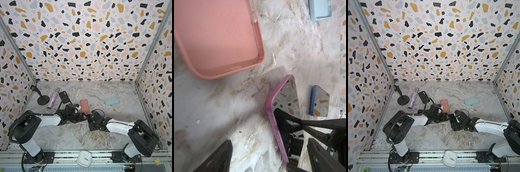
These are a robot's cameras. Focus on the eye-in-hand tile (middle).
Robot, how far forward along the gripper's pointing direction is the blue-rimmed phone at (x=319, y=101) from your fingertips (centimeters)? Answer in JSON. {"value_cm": 14.5}
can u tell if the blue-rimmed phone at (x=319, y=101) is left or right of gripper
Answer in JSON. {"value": "right"}
